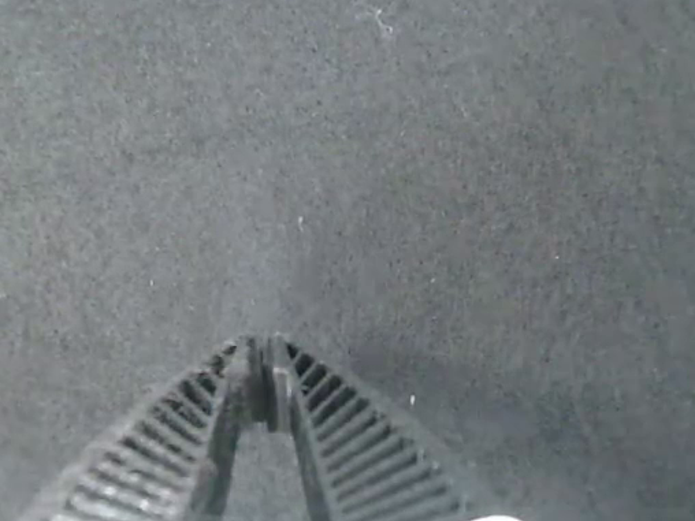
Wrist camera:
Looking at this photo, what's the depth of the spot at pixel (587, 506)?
13.8 cm
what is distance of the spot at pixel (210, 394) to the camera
10.9 cm
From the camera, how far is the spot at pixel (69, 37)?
15.1 cm
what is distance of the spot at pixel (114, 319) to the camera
14.6 cm
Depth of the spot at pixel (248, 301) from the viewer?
14.4 cm
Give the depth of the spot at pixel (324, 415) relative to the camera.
10.5 cm
